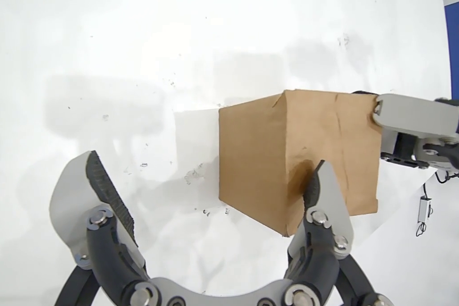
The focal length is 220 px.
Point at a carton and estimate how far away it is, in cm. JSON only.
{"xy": [298, 149], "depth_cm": 11.6}
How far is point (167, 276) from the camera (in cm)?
16.7
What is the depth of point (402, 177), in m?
0.357
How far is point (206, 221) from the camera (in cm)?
18.2
